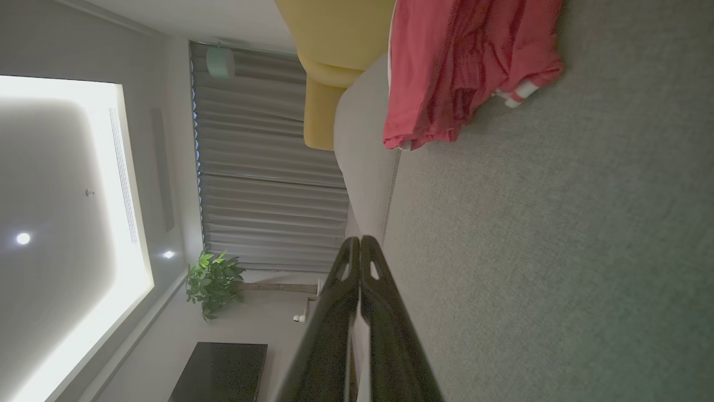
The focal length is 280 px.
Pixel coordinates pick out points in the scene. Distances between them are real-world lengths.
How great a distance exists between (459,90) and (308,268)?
4.343 metres

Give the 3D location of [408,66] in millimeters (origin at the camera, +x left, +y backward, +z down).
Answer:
(-39, -208, -120)

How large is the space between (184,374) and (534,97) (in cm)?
324.6

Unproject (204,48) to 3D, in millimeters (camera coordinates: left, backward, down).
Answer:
(1756, -3101, -2019)

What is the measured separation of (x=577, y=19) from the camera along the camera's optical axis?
0.127 meters

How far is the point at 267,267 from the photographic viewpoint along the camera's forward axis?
4.259 meters

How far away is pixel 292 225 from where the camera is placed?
4.058m

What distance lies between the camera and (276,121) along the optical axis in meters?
3.498

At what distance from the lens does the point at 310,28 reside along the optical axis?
0.783 meters

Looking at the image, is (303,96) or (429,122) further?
(303,96)

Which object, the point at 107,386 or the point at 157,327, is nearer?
the point at 107,386

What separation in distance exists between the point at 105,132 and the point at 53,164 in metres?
0.600

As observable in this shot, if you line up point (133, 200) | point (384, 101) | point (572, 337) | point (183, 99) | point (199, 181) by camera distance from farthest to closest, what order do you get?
point (199, 181), point (183, 99), point (133, 200), point (384, 101), point (572, 337)

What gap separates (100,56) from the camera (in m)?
2.167

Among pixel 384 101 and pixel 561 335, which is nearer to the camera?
pixel 561 335

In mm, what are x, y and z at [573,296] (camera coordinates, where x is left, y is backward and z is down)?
(-99, -124, 34)

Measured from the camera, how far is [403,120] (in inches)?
7.64

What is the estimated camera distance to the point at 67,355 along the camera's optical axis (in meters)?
2.243

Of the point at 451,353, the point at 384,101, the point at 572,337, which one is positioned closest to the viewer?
the point at 572,337

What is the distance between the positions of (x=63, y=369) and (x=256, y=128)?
3.046 m

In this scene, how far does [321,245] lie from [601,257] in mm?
4193

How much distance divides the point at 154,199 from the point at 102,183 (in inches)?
30.61

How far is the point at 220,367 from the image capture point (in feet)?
8.527
